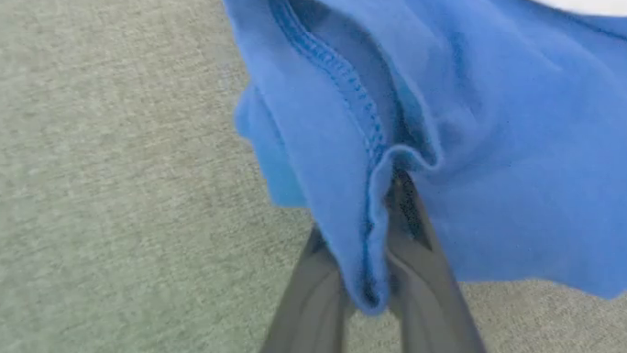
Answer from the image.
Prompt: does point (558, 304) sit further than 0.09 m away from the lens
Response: yes

